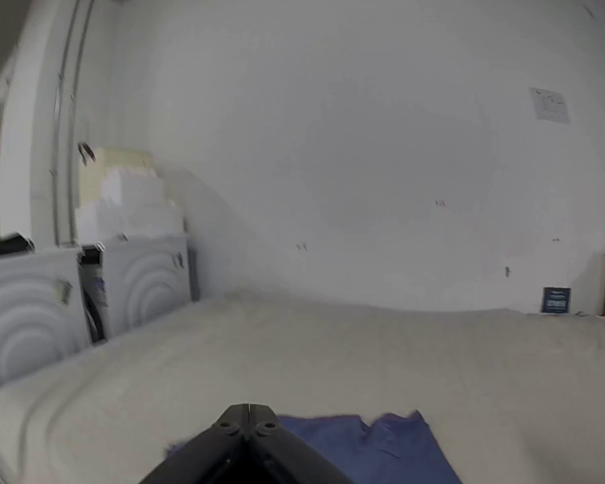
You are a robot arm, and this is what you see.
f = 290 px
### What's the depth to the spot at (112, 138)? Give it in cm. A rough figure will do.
about 174 centimetres

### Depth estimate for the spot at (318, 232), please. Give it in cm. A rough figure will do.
about 134 centimetres

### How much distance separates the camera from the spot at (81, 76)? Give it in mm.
about 1439 millimetres

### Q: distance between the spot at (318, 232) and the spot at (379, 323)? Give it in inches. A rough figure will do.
about 21 inches

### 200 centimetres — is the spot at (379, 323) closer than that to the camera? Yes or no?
yes

